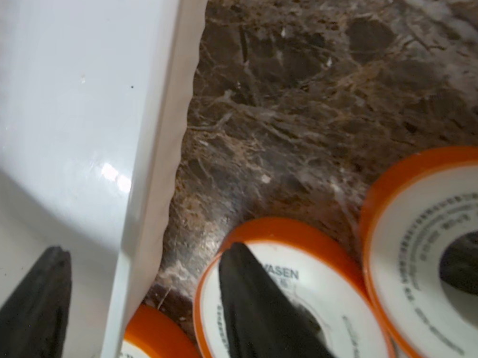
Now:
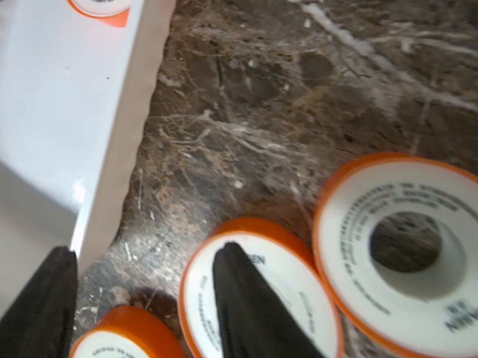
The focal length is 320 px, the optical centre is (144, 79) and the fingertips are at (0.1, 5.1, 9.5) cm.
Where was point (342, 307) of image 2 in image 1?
[397, 338]
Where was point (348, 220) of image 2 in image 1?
[411, 234]
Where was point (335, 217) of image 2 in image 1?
[394, 230]
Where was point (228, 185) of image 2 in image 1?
[252, 179]
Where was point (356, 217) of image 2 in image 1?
[422, 232]
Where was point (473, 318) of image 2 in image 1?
out of view
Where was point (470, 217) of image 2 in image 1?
out of view
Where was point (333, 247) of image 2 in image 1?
[389, 266]
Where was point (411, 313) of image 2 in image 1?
out of view
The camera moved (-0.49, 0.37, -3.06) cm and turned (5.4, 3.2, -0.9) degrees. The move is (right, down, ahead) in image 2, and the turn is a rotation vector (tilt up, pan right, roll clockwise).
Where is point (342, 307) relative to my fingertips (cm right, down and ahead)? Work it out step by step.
Same point in image 1: (397, 338)
Lens distortion: small
With the camera's turn undone = (397, 338) rotated by (-5.4, -3.2, 0.9) degrees = (385, 383)
Parallax in y = 383 - 307 = 76 px
Pixels from centre = 383 - 79 = 304 px
Depth = (focal length × move down - pixels from centre × move ahead) / parallax = (320 × 0.37 - 304 × (-3.06)) / 76 = (118.4 - (-930.24)) / 76 = 1048.64 / 76 = 13.8 cm
Right of the camera ≈ 8.6 cm
Down from the camera ≈ 9.2 cm
Offset = (right, down, depth) - fingertips = (8.6, 9.2, 13.8) - (0.1, 5.1, 9.5) = (8.5, 4.1, 4.3) cm
Would closing now pinch that exact spot? no
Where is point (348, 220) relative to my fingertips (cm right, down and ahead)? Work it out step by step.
Same point in image 1: (411, 234)
Lens distortion: small
With the camera's turn undone = (411, 234) rotated by (-5.4, -3.2, 0.9) degrees = (392, 269)
Parallax in y = 269 - 220 = 49 px
Pixels from centre = 269 - 79 = 190 px
Depth = (focal length × move down - pixels from centre × move ahead) / parallax = (320 × 0.37 - 190 × (-3.06)) / 49 = (118.4 - (-581.4)) / 49 = 699.8 / 49 = 14.3 cm
Right of the camera ≈ 9.1 cm
Down from the camera ≈ 5.9 cm
Offset = (right, down, depth) - fingertips = (9.1, 5.9, 14.3) - (0.1, 5.1, 9.5) = (9.0, 0.8, 4.8) cm
Would closing now pinch that exact spot? no
